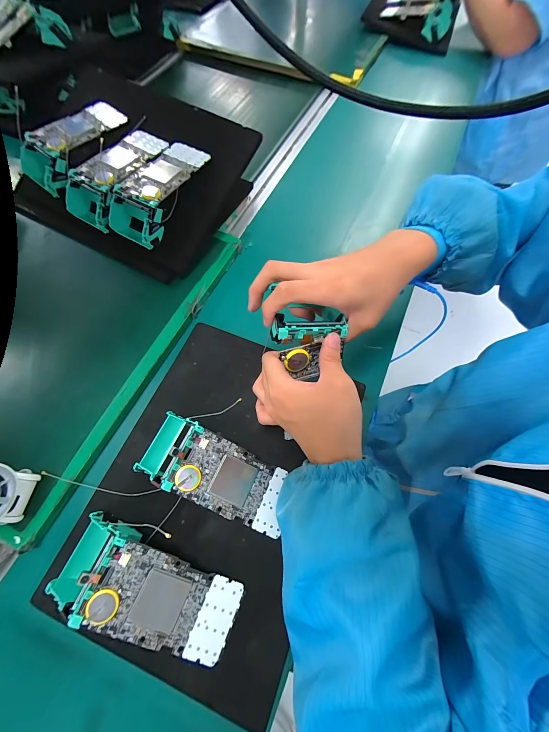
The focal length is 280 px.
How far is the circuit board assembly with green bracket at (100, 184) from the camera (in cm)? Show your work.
Opposite edges: (142, 131), (79, 219)
Actual size: about 16.5 cm
Size in pixels = sqrt((142 - 79)^2 + (219 - 131)^2) = 108 px
Distance = focal length * actual size / size in pixels = 280 * 16.5 / 108 = 42.8 cm
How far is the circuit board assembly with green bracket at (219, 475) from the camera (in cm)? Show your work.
Opposite edges: (132, 466), (279, 531)
Actual size: about 17.3 cm
Size in pixels = sqrt((279 - 132)^2 + (531 - 466)^2) = 161 px
Distance = focal length * actual size / size in pixels = 280 * 17.3 / 161 = 30.1 cm
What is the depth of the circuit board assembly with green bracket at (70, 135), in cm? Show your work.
Opposite edges: (103, 101), (30, 179)
Actual size: about 16.7 cm
Size in pixels = sqrt((103 - 30)^2 + (179 - 101)^2) = 107 px
Distance = focal length * actual size / size in pixels = 280 * 16.7 / 107 = 43.7 cm
